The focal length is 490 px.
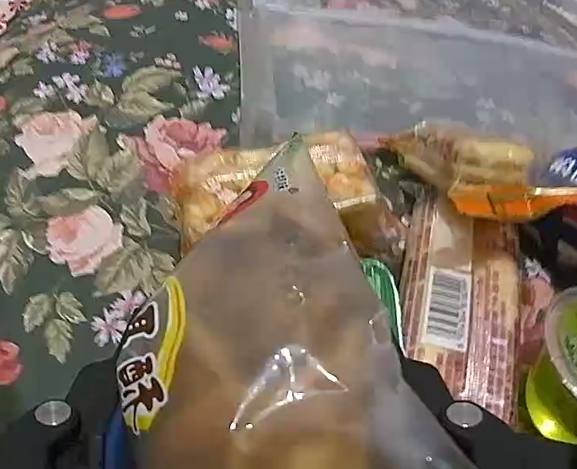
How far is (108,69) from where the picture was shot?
265 millimetres

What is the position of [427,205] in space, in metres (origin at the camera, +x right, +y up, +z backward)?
(0.054, 0.011, -0.183)

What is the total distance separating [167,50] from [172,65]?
0.019 meters

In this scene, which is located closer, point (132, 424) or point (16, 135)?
point (132, 424)

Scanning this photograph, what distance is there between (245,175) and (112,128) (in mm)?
95

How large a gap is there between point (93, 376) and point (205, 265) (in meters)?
0.032

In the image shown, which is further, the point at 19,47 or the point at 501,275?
the point at 19,47

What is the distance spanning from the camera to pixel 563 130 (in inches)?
9.53

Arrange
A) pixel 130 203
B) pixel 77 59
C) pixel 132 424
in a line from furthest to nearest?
pixel 77 59
pixel 130 203
pixel 132 424

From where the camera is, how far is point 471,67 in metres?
0.206

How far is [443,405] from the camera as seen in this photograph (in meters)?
0.082

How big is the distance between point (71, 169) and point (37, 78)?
83mm

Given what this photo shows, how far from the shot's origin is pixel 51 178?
0.207m

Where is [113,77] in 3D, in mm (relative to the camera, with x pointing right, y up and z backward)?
(-101, 90, -260)

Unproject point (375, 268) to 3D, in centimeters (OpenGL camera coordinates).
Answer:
(3.0, -1.2, -16.3)

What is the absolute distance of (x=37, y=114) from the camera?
23.0cm

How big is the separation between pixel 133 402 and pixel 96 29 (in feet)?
0.970

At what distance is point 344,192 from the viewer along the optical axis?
17.6 cm

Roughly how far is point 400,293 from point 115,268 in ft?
0.349

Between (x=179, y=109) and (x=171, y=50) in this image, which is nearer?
(x=179, y=109)

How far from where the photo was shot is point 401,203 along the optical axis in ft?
0.707

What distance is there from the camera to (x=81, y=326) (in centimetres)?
16.0

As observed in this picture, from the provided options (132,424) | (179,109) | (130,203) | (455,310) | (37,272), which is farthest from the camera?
(179,109)
